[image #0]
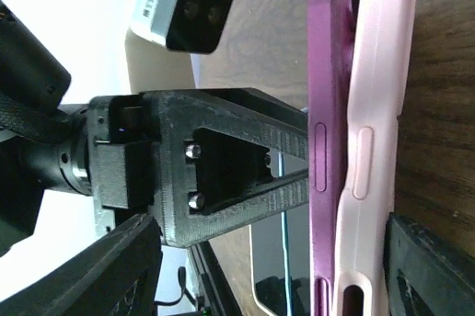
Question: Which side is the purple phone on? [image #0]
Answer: right

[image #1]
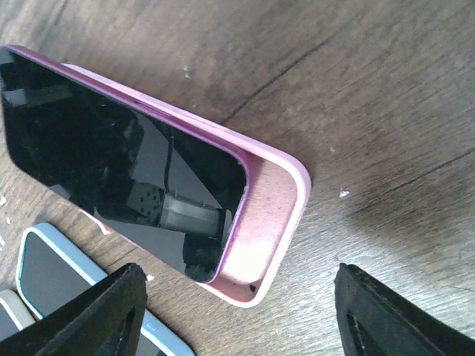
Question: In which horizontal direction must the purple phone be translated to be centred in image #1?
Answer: right

